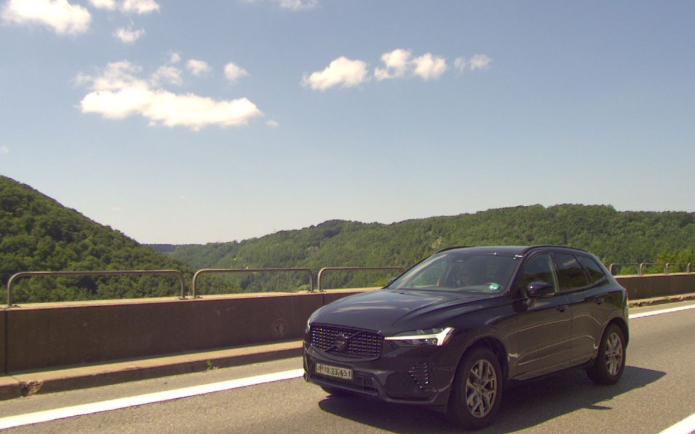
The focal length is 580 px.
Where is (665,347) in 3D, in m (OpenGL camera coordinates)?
(5.16, -2.07, -9.98)

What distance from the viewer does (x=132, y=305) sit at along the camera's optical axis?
23.9 ft

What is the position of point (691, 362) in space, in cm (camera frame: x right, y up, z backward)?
(483, -199, -864)

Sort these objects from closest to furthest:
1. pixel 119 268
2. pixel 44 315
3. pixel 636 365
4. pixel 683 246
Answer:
pixel 44 315
pixel 119 268
pixel 636 365
pixel 683 246

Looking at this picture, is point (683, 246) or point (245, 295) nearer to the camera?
point (245, 295)

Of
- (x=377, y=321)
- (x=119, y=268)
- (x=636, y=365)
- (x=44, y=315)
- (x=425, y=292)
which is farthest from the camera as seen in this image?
(x=636, y=365)

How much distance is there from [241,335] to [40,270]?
9.83 ft

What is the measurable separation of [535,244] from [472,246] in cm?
72

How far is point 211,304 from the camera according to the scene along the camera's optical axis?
26.9 ft

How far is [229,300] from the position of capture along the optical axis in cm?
840

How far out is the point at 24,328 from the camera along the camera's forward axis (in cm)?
633

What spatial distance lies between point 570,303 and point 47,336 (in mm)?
5944

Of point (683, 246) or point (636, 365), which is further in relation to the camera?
point (683, 246)

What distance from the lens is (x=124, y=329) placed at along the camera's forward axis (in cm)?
722

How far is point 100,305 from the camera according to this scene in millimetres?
7013

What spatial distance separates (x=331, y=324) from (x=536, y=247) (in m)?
2.53

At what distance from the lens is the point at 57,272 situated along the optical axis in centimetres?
685

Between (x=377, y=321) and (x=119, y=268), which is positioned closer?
(x=377, y=321)

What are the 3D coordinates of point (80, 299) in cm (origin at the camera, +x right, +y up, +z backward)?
(-347, -103, -725)

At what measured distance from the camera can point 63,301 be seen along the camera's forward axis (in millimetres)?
6980

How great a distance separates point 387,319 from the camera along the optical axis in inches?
204

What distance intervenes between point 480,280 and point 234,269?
3623 mm

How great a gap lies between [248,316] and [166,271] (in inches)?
56.8
